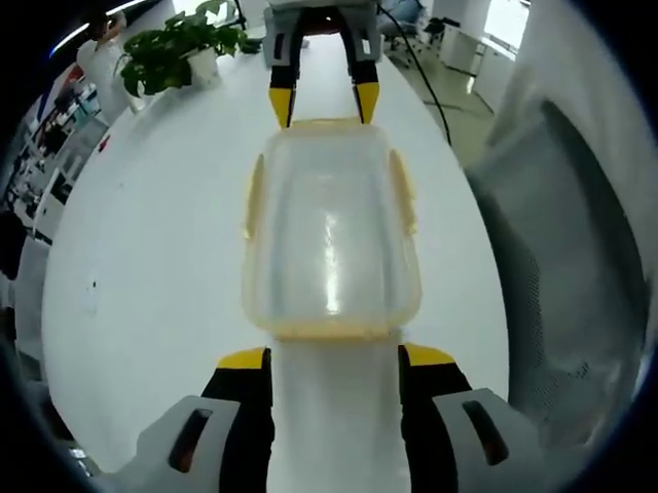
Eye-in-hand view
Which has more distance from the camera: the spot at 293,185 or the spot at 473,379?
the spot at 293,185

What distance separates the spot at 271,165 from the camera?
about 0.255 meters

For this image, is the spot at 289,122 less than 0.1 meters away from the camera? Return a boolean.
false

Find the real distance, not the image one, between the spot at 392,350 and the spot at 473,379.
about 0.098 meters

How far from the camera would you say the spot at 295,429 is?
about 0.143 meters

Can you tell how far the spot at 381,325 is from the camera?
about 0.181 meters

